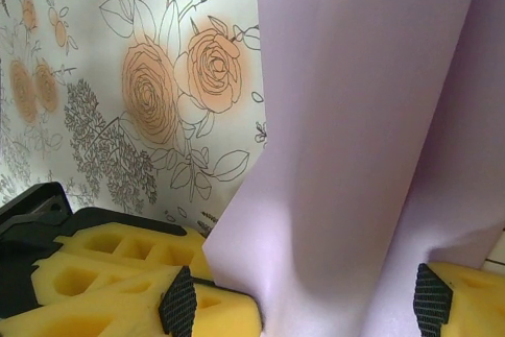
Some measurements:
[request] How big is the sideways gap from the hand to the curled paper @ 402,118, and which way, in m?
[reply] Right: 0.018 m
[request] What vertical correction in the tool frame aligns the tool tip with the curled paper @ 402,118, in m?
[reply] Up: 0.040 m
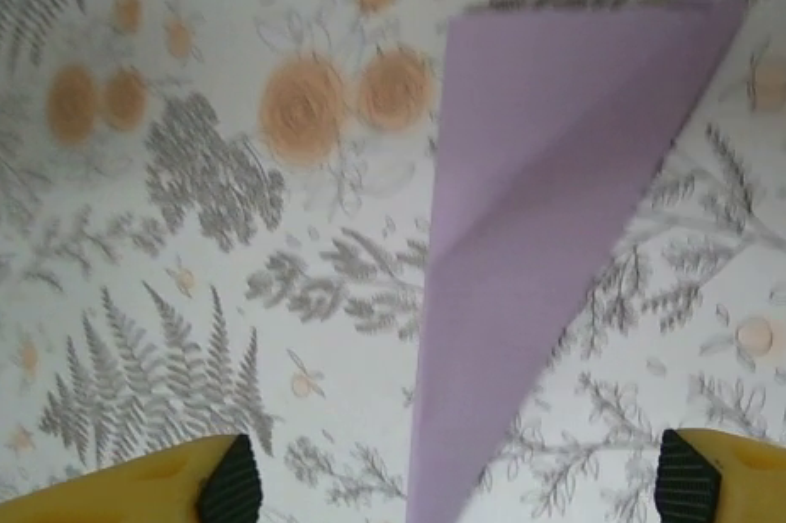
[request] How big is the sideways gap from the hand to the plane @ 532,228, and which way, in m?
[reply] Right: 0.025 m
